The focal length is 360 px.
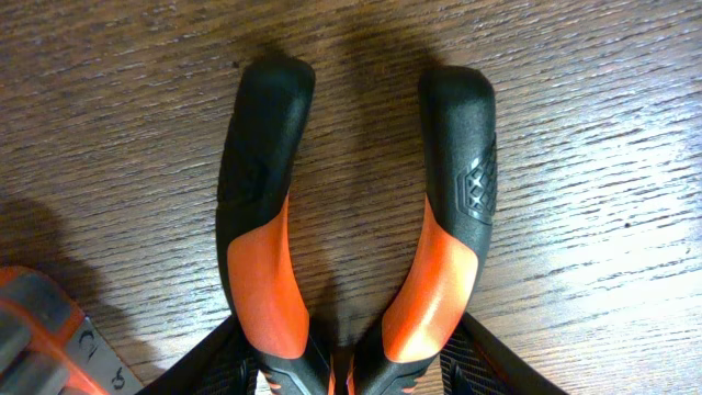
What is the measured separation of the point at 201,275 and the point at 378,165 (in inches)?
2.08

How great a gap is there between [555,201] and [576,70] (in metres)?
0.029

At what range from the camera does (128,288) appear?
91 millimetres

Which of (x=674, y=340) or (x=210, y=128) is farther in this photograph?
(x=674, y=340)

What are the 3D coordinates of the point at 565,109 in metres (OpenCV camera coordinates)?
(0.043, -0.018, 0.071)

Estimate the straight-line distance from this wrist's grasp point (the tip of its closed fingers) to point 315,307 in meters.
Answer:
0.010

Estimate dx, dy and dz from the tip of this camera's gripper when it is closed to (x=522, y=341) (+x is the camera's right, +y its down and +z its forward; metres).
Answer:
(0.051, 0.009, 0.009)

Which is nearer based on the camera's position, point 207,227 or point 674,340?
point 207,227

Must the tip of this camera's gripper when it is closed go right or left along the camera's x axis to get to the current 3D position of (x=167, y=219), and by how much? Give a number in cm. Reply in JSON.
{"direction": "left", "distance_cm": 4.1}

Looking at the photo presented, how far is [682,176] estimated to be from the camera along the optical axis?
7.9 centimetres

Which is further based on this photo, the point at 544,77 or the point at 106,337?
the point at 106,337

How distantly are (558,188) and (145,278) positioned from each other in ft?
0.335

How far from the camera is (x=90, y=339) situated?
0.095m

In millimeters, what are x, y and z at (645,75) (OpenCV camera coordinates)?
(57, -24, 69)

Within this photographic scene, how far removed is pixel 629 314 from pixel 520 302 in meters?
0.033

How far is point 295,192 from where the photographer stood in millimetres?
79

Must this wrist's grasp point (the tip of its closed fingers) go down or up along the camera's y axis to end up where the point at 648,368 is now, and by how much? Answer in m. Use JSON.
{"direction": "down", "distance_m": 0.020}

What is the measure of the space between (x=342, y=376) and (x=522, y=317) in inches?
2.19

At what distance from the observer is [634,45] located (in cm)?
6.6

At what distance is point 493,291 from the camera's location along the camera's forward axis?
3.71 inches

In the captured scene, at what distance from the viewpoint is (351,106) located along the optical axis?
2.76 inches

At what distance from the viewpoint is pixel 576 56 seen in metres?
0.067

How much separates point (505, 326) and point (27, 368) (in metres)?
0.120

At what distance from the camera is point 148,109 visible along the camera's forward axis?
0.228 ft

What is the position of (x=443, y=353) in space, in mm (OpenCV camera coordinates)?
(22, 38, 85)
